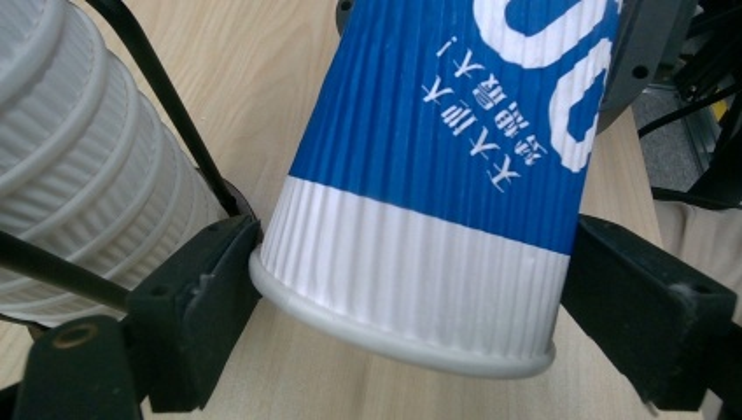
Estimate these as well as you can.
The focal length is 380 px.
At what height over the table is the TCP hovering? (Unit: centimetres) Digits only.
8.3
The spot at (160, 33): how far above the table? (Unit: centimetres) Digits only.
0.0
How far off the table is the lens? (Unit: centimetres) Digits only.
18.6
